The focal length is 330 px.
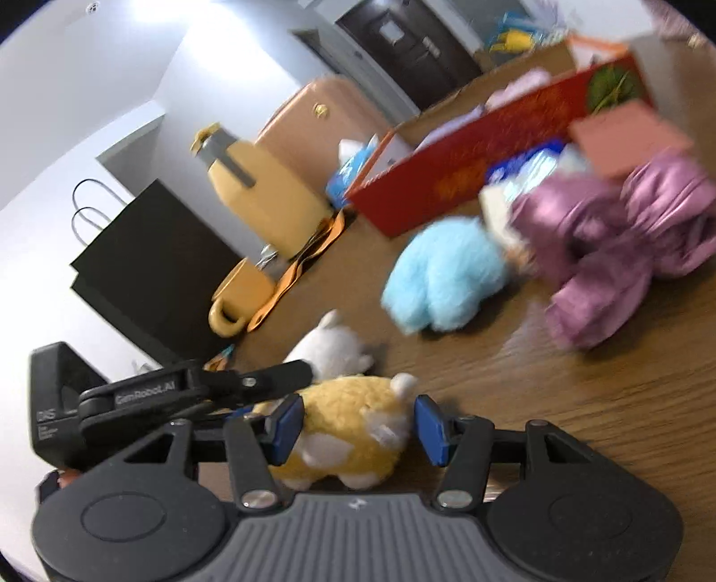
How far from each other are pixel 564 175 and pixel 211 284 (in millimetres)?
601

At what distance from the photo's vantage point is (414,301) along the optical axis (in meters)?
0.206

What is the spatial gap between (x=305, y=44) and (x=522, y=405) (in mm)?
3926

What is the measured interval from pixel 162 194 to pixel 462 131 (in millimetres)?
570

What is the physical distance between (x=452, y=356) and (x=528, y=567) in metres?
0.158

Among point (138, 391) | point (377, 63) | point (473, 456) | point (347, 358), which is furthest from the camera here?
point (377, 63)

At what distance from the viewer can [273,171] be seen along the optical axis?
1.835 ft

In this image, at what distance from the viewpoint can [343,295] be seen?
13.99 inches

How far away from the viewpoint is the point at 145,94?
7.768ft

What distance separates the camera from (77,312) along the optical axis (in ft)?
5.573

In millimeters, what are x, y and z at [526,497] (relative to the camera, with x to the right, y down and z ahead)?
(33, 34, 53)

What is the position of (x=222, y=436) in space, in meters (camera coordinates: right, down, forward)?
(-0.039, 0.032, 0.086)

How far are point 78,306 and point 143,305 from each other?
2.020m

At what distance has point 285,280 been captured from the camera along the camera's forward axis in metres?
0.551

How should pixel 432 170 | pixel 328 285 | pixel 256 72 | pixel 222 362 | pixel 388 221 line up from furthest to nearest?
pixel 256 72 > pixel 222 362 > pixel 328 285 > pixel 388 221 > pixel 432 170

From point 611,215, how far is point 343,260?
0.357 meters

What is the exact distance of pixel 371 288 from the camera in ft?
1.049

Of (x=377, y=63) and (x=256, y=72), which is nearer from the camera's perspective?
(x=256, y=72)

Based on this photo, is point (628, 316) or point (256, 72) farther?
point (256, 72)

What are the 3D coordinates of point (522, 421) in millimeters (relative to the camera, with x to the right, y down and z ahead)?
(73, 44, 133)

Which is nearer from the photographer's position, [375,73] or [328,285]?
[328,285]

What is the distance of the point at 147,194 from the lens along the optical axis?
51.6 cm

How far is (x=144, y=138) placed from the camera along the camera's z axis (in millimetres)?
2960
